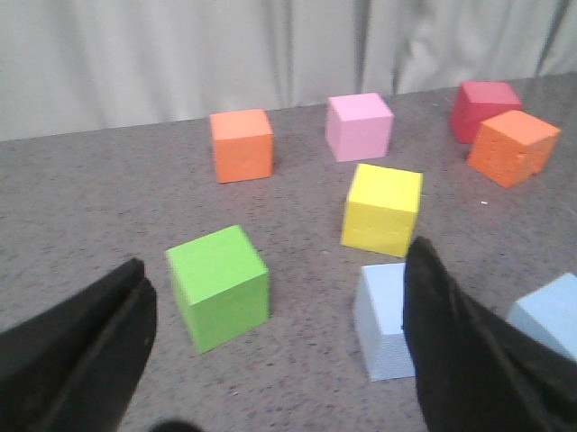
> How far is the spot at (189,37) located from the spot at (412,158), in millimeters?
321 millimeters
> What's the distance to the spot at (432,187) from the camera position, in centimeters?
51.0 centimeters
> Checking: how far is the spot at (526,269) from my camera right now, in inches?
16.3 inches
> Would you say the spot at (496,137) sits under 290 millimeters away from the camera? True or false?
false
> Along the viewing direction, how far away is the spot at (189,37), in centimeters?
56.5 centimeters
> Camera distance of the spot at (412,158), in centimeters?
55.5 centimeters
